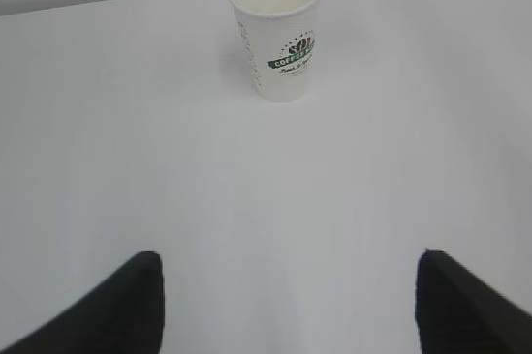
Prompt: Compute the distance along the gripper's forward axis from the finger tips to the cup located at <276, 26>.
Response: That'd be 319 millimetres.

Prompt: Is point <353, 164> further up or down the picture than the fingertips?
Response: Point <353, 164> is further up in the picture.

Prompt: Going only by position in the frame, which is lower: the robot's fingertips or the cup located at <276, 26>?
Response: In the frame, the robot's fingertips appear lower than the cup located at <276, 26>.

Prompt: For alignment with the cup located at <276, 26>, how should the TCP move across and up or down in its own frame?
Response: Move the gripper 8 millimetres left and 34 millimetres up.

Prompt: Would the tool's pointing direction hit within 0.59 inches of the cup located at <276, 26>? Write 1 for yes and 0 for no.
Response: 0

